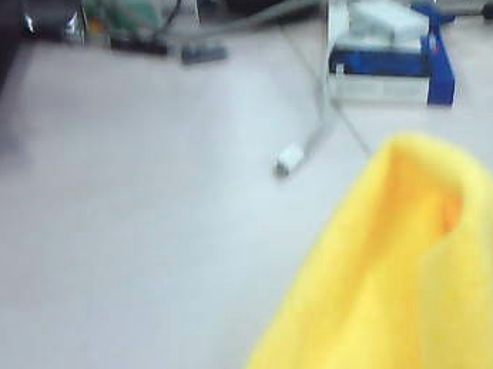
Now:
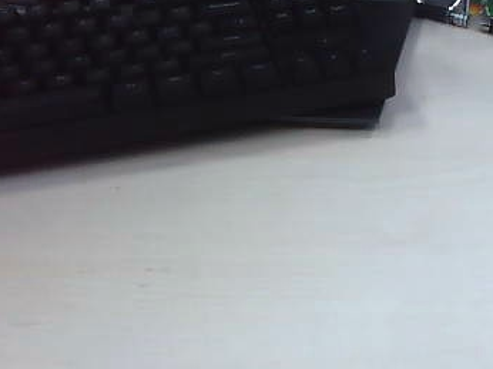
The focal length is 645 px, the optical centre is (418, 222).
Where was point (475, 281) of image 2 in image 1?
[78, 327]
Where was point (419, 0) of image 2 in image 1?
[29, 21]
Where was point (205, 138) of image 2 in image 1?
out of view
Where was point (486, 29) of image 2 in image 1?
[108, 45]
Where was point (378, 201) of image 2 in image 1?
out of view
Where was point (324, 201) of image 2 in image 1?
out of view
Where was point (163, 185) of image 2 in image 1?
out of view
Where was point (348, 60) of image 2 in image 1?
out of view
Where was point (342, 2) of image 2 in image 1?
out of view
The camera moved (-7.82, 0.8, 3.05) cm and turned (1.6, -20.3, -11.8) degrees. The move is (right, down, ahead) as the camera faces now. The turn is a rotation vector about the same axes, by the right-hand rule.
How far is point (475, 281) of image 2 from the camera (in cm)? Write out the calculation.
Match in image 1: (78, 327)
Lens distortion: small
Corrected for the turn = (78, 327) rotated by (-1.6, 20.3, 11.8) degrees = (317, 291)
Parallax in x = 317 - 475 = -158 px
Pixels from centre = 317 - 418 = -101 px
Depth = (focal length × move right - pixels from centre × move ahead) / parallax = (645 × (-7.82) - (-101) × 3.05) / (-158) = (-5043.9 - (-308.05)) / (-158) = -4735.85 / (-158) = 30.0 cm
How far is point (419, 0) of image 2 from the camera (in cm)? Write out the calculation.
Match in image 1: (29, 21)
Lens distortion: small
Corrected for the turn = (29, 21) rotated by (-1.6, 20.3, 11.8) degrees = (335, 19)
Parallax in x = 335 - 419 = -84 px
Pixels from centre = 335 - 418 = -83 px
Depth = (focal length × move right - pixels from centre × move ahead) / parallax = (645 × (-7.82) - (-83) × 3.05) / (-84) = (-5043.9 - (-253.15)) / (-84) = -4790.75 / (-84) = 57.0 cm
